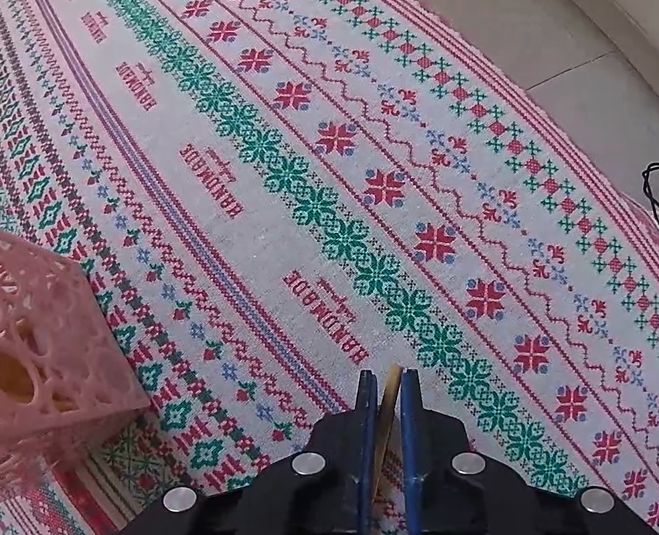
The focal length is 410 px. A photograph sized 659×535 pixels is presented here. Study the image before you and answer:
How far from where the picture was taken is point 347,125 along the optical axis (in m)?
0.160

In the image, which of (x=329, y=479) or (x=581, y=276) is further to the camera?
(x=581, y=276)

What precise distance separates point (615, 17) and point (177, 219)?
65.9 cm

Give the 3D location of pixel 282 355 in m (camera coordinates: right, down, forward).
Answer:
(-0.017, 0.031, 0.143)

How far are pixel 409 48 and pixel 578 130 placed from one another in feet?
1.319

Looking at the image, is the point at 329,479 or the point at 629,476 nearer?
the point at 329,479

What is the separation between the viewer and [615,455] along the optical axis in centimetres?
12.9

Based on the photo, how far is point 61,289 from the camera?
12.5cm

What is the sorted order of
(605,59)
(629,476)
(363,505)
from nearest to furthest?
(363,505) → (629,476) → (605,59)

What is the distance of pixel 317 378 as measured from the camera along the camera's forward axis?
141 millimetres

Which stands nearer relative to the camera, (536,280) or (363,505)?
(363,505)

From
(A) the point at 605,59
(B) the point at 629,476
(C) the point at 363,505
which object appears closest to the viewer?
(C) the point at 363,505

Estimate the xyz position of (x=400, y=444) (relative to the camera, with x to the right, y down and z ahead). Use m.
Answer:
(0.024, 0.062, 0.135)

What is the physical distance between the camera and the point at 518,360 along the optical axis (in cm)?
14.0

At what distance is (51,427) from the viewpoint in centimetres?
7.9

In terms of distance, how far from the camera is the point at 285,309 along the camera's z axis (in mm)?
146

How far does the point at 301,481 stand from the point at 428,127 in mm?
138

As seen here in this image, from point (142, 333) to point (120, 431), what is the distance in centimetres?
4.0

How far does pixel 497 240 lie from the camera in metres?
0.149

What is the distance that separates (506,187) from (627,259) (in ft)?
0.210

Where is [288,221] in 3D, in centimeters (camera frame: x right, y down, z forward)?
(-1.5, -1.7, 15.2)

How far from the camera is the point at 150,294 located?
148 millimetres

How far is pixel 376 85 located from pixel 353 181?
0.153 ft
